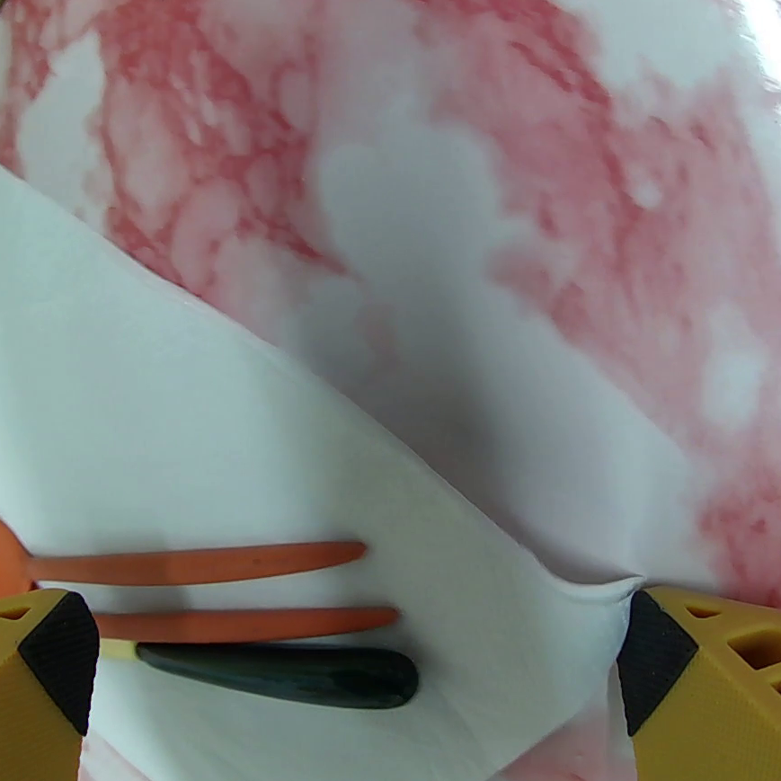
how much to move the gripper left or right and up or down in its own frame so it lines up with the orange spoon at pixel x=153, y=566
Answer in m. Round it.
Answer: 0.04 metres to the left / 0.03 metres down
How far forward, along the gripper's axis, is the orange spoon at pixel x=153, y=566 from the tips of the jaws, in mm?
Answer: 38 millimetres
